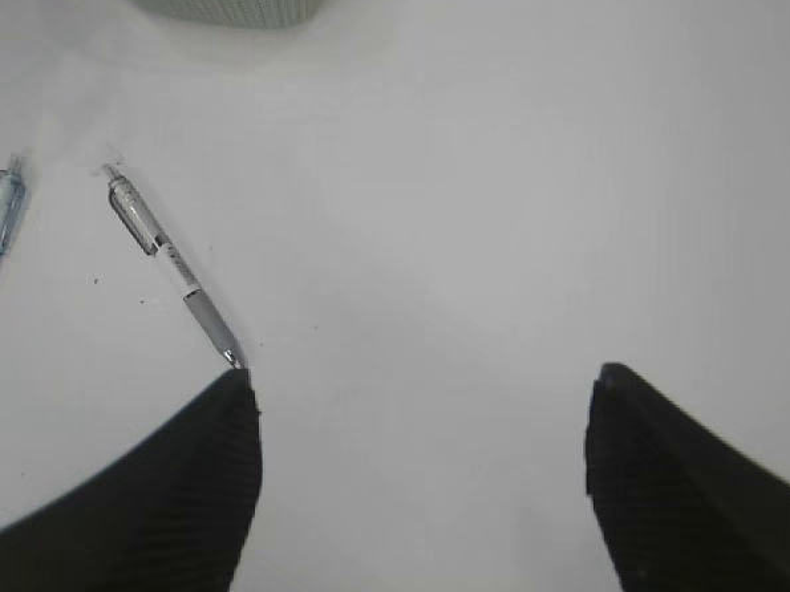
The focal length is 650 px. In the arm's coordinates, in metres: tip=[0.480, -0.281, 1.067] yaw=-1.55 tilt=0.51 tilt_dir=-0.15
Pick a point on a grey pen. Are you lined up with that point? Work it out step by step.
Grey pen: at (125, 199)
Spot straight below the gripper: (368, 323)
Error right in the picture: about -0.144 m
Error up in the picture: about 0.076 m
Picture right, in the arm's axes = (cos(yaw), sin(yaw)) = (cos(-1.55), sin(-1.55)) = (0.021, -1.000)
Picture up, in the arm's axes = (-sin(yaw), cos(yaw)) = (1.000, 0.021)
Move = error right * picture right + error up * picture up = -0.144 * (0.021, -1.000) + 0.076 * (1.000, 0.021) = (0.073, 0.146) m
Goal = tip + move = (0.480, -0.281) + (0.073, 0.146) = (0.553, -0.135) m
Distance to move = sqrt(0.073^2 + 0.146^2) = 0.163 m
Lined up (within 0.02 m)? 0.163 >= 0.02, so no
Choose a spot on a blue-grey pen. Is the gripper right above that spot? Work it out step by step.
Blue-grey pen: at (13, 190)
Spot straight below the gripper: (368, 323)
Error right in the picture: about -0.209 m
Error up in the picture: about 0.082 m
Picture right, in the arm's axes = (cos(yaw), sin(yaw)) = (cos(-1.55), sin(-1.55)) = (0.021, -1.000)
Picture up, in the arm's axes = (-sin(yaw), cos(yaw)) = (1.000, 0.021)
Move = error right * picture right + error up * picture up = -0.209 * (0.021, -1.000) + 0.082 * (1.000, 0.021) = (0.078, 0.211) m
Goal = tip + move = (0.480, -0.281) + (0.078, 0.211) = (0.558, -0.070) m
Distance to move = sqrt(0.078^2 + 0.211^2) = 0.225 m
Lined up (within 0.02 m)? 0.225 >= 0.02, so no
